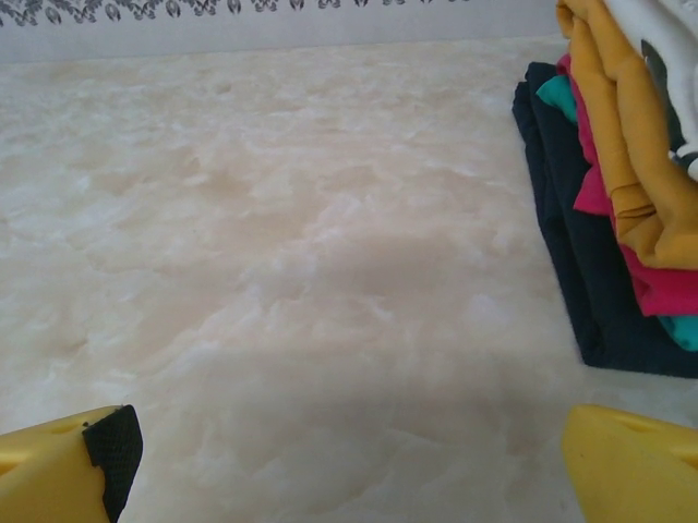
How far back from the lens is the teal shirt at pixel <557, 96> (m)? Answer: 0.267 metres
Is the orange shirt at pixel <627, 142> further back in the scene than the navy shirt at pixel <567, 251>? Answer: no
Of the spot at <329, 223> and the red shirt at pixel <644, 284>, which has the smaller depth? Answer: the red shirt at pixel <644, 284>
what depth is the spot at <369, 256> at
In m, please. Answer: 0.229 metres
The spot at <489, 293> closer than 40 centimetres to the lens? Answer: yes
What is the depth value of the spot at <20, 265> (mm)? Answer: 240 millimetres
